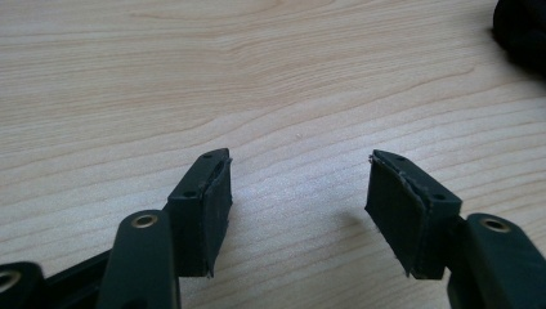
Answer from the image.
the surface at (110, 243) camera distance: 101 millimeters
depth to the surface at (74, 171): 115 millimeters
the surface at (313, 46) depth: 169 millimeters
